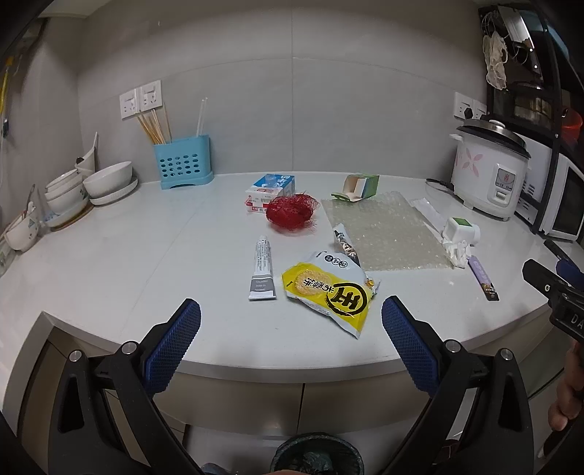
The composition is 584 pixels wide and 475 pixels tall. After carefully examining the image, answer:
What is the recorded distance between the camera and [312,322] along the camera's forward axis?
0.686ft

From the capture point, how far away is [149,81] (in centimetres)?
44.5

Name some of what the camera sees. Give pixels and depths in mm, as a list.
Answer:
- flat yellow snack wrapper (330,292): 216 mm

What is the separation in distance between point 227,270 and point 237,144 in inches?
17.12

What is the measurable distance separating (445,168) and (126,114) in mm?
1060

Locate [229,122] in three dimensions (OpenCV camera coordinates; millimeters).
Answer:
(-167, -322, 543)

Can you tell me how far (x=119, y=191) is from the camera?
0.498 metres

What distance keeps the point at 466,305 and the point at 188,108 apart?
742mm

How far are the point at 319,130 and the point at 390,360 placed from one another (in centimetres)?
56.4

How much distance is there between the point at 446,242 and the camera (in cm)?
29.9

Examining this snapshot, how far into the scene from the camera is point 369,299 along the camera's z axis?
0.692 feet

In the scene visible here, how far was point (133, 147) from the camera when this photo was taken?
21.75 inches

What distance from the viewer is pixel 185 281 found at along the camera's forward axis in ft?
0.846

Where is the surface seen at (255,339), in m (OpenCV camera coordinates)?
(-0.032, 0.092, 0.193)

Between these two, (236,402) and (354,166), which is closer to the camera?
(236,402)

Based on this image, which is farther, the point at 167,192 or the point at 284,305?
the point at 167,192

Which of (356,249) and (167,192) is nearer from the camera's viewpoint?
(356,249)

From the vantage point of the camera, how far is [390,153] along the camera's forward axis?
58.6 centimetres
